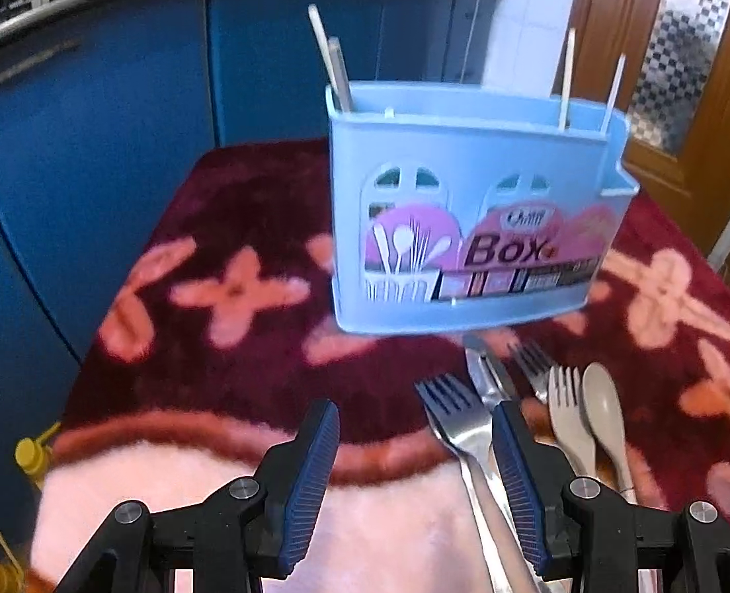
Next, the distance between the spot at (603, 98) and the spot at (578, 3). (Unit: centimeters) Approx. 38.4 cm
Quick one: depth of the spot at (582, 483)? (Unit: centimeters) Approx. 7.0 cm
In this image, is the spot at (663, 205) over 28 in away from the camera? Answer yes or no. Yes
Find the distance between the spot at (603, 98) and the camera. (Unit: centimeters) Approx. 120.3 cm
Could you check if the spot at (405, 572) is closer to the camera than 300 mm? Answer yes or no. Yes
